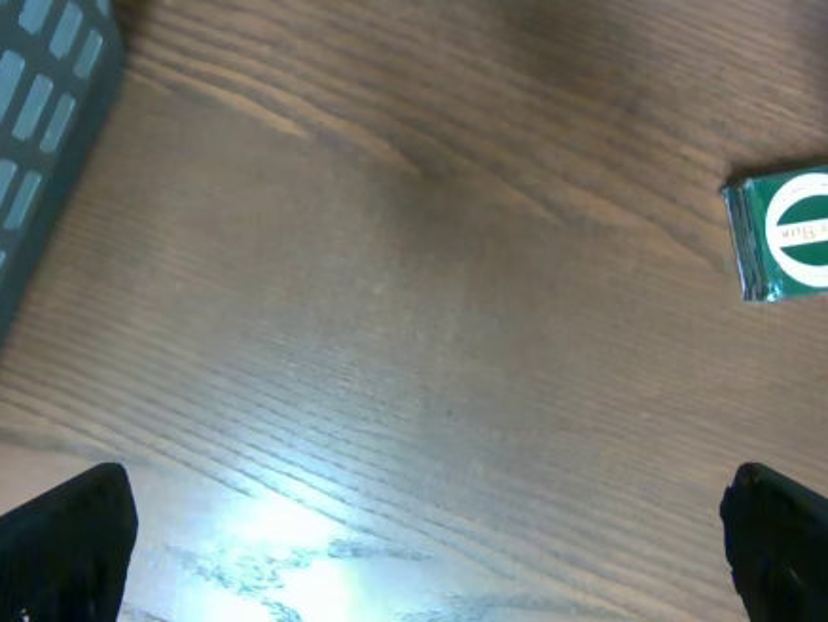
The small dark green square pack at (804, 226), relative to the gripper: left side or right side?
right
Along the viewing direction, how far away is the small dark green square pack at (804, 226)? Use mm.
302 mm
